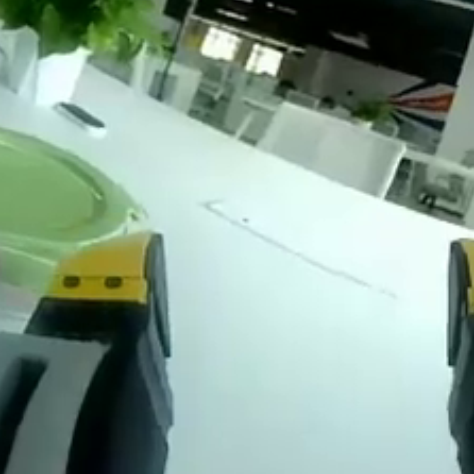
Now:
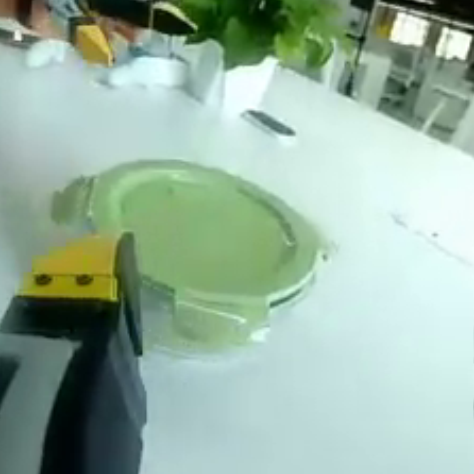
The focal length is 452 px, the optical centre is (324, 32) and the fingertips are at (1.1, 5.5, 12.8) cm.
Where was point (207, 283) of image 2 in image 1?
[21, 228]
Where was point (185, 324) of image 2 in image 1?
[5, 268]
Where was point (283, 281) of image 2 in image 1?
[94, 231]
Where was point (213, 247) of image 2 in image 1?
[28, 202]
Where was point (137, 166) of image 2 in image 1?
out of view
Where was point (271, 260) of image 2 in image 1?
[83, 212]
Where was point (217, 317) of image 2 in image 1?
[30, 260]
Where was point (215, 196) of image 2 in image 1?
[31, 160]
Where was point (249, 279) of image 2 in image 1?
[61, 227]
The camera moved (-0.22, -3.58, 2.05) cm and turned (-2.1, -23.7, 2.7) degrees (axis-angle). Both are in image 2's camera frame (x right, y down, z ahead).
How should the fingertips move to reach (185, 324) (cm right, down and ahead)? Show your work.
Match in image 1: (5, 268)
Lens distortion: noticeable, but triangulation still works here
With the camera's turn undone = (5, 268) rotated by (2.1, 23.7, -2.7) degrees = (243, 219)
Parallax in y = 219 - 324 = -105 px
Pixels from centre = 219 - 32 = 187 px
Depth = (focal length * move down - pixels from centre * move ahead) / parallax = (452 * (-3.58) - 187 * 2.05) / (-105) = (-1618.16 - 383.35) / (-105) = -2001.51 / (-105) = 19.1 cm
Right of the camera ≈ -7.2 cm
Down from the camera ≈ 15.2 cm
Offset = (right, down, depth) - fingertips = (-7.2, 15.2, 19.1) - (1.1, 5.5, 12.8) = (-8.3, 9.7, 6.3) cm
Between the fingers? no
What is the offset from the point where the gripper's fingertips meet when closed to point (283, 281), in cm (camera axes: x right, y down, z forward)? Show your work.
Match in image 1: (94, 231)
Lens distortion: noticeable, but triangulation still works here
With the camera's turn undone = (94, 231) rotated by (2.1, 23.7, -2.7) degrees = (308, 197)
Parallax in y = 197 - 281 = -84 px
Pixels from centre = 197 - 32 = 165 px
Depth = (focal length * move down - pixels from centre * move ahead) / parallax = (452 * (-3.58) - 165 * 2.05) / (-84) = (-1618.16 - 338.25) / (-84) = -1956.41 / (-84) = 23.3 cm
Right of the camera ≈ -2.4 cm
Down from the camera ≈ 14.5 cm
Offset = (right, down, depth) - fingertips = (-2.4, 14.5, 23.3) - (1.1, 5.5, 12.8) = (-3.5, 9.0, 10.5) cm
Between the fingers? no
